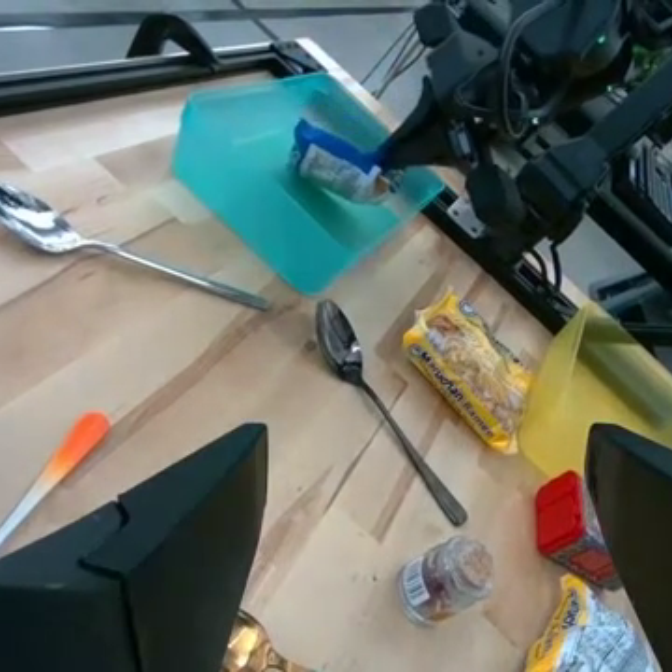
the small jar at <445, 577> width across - 1.5 in.
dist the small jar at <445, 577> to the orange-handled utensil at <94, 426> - 8.7 in.
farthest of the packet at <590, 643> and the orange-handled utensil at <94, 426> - The packet.
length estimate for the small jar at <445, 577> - 2.5 in.
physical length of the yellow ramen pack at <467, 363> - 5.1 in.
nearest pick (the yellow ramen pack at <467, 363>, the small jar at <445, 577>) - The small jar.
